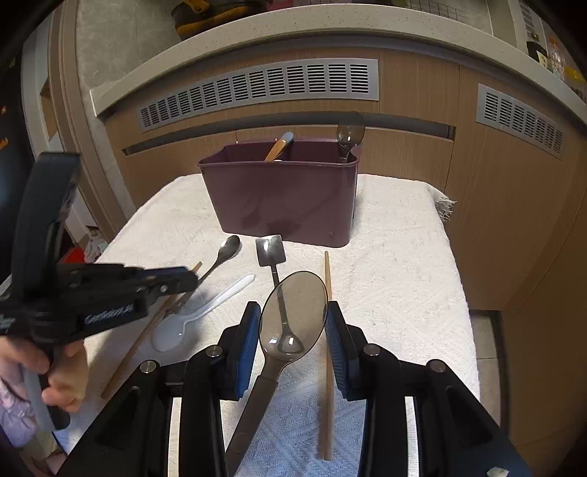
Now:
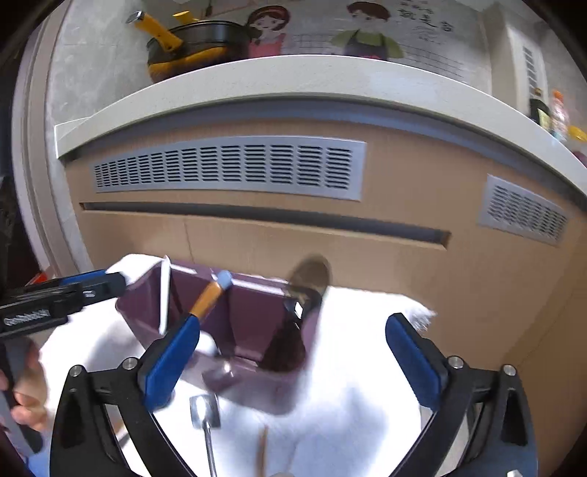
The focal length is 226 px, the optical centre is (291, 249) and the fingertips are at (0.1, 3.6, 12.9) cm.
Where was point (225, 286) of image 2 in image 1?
[289, 141]
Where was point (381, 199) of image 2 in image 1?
[395, 99]
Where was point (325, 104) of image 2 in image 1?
[343, 37]
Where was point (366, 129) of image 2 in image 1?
[376, 51]
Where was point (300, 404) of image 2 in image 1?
[353, 240]
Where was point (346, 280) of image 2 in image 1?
[375, 169]
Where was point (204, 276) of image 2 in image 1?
[270, 140]
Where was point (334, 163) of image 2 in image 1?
[356, 75]
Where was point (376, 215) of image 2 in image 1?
[394, 112]
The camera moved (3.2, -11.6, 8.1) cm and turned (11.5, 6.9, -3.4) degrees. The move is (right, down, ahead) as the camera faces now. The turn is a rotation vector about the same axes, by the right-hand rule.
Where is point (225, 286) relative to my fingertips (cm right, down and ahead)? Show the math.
Match in image 1: (289, 141)
Lens distortion: too large to triangulate
Depth by eye ≈ 19.7 cm
Right of the camera ≈ -6.0 cm
Down from the camera ≈ 3.4 cm
From the fingertips = (right, down, depth) - fingertips = (-6.0, 3.4, 19.7) - (0.1, 3.6, 12.9) = (-6.1, -0.2, 6.8) cm
Would the fingertips close on that exact spot? no
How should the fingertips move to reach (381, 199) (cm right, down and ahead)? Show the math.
Match in image 1: (395, 99)
Lens distortion: too large to triangulate
Depth by eye ≈ 28.2 cm
Right of the camera ≈ 12.1 cm
Down from the camera ≈ -6.7 cm
From the fingertips = (right, down, depth) - fingertips = (12.1, -6.7, 28.2) - (0.1, 3.6, 12.9) = (12.0, -10.3, 15.3) cm
Would the fingertips close on that exact spot? no
